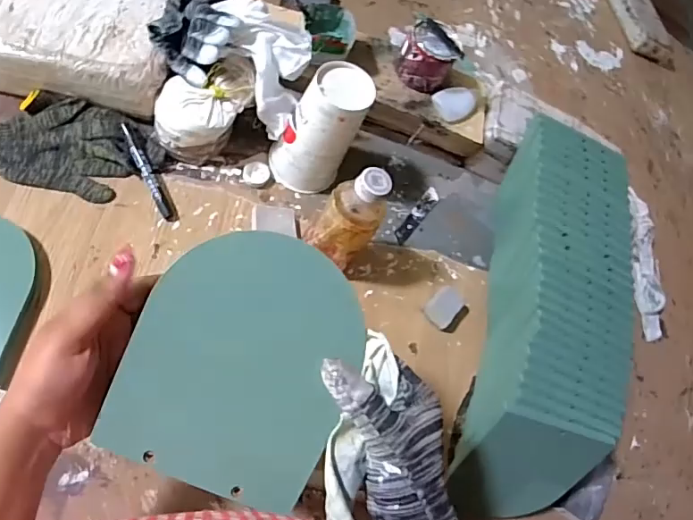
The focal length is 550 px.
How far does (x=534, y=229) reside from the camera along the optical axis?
1.910 feet

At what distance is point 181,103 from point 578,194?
1.525 ft

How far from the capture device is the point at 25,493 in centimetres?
27.9

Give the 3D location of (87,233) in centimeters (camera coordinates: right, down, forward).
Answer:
(-28.2, -3.8, 56.2)

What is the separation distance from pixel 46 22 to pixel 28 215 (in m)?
0.238

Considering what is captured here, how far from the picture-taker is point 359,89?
53.8cm

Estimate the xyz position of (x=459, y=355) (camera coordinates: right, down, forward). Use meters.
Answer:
(0.139, 0.112, 0.655)

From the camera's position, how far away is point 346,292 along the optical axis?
0.353m

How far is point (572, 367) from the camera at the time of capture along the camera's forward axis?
20.55 inches

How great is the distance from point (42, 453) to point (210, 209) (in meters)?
0.379

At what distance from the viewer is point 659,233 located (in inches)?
34.78

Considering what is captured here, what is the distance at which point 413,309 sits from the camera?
0.653m

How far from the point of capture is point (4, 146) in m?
0.559

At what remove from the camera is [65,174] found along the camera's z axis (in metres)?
0.575

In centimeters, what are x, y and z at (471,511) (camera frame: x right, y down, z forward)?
(15.5, 28.1, 57.9)
